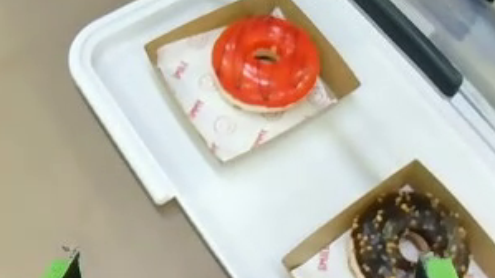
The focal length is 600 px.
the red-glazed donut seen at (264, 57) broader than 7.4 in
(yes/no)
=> No.
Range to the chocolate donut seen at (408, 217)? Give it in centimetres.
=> Approximately 43.7 cm.
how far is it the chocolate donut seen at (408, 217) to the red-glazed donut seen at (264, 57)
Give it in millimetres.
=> They're about 185 mm apart.
